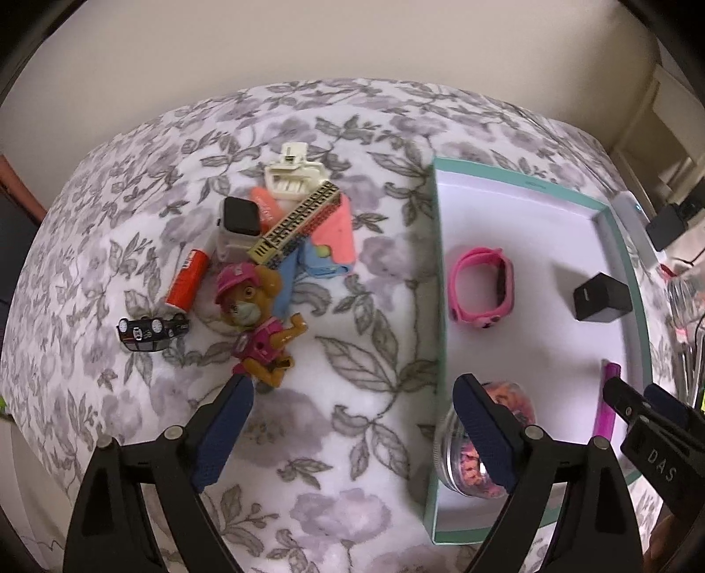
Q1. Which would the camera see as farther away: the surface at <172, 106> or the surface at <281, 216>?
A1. The surface at <172, 106>

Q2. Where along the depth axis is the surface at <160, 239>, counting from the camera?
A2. Approx. 23.1 centimeters

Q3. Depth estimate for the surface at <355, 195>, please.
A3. Approx. 23.3 centimeters

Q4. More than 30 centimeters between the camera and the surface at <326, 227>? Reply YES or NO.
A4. NO

